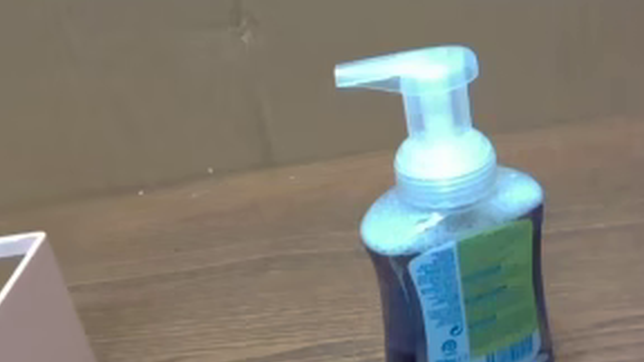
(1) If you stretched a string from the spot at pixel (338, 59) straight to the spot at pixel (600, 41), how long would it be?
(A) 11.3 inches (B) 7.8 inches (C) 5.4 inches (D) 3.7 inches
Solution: (B) 7.8 inches
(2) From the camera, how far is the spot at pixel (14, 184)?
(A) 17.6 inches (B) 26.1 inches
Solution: (B) 26.1 inches
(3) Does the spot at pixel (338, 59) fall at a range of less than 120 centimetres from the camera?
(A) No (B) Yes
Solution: (B) Yes
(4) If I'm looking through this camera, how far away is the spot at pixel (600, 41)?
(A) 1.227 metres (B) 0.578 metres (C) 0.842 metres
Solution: (B) 0.578 metres
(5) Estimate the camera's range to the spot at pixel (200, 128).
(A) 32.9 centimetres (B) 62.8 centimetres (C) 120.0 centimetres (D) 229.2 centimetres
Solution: (B) 62.8 centimetres
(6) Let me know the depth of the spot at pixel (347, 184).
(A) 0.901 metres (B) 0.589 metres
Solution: (B) 0.589 metres
